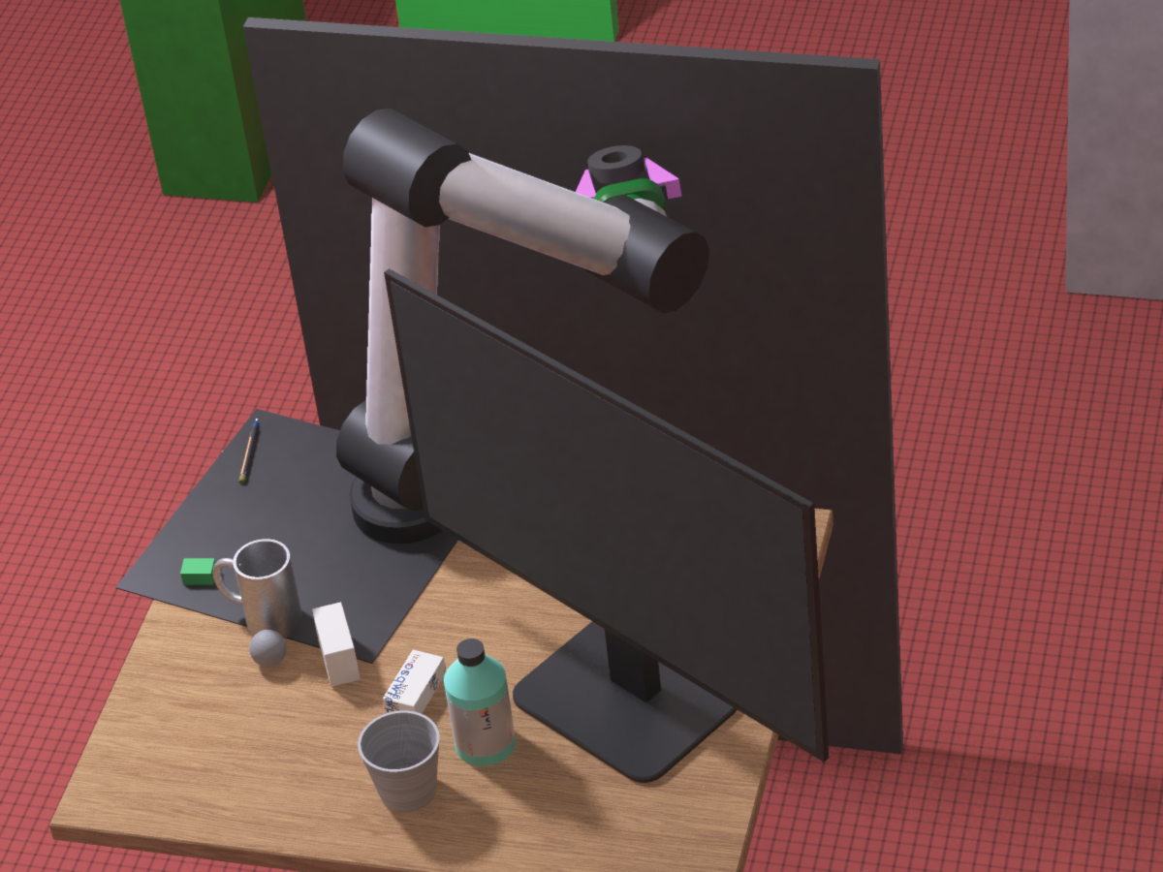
From this vantage point, how far off is the box at pixel (415, 683)? Reply in plain English.
I'd estimate 12.1 ft.
In this picture, how far from the camera is the spot at (927, 501)? Reply in plain English.
Somewhere near 16.4 ft.
The spot at (506, 699) or the spot at (141, 38), which one's closer? Reply in plain English.
That's the spot at (506, 699).
how far away is the pen at pixel (248, 452) from the camera in this shot
Reply in plain English.
The camera is 13.2 ft from the pen at pixel (248, 452).
hey which is further back, the spot at (720, 708) or the spot at (136, 624)
Reply in plain English.
I'd go with the spot at (136, 624).
I want to know how far the spot at (422, 697) is from the camera. Reply in plain English.
The spot at (422, 697) sits about 12.1 ft away.
How far does the camera sit from the spot at (604, 295)? Reply in plain English.
The spot at (604, 295) sits about 13.7 ft away.
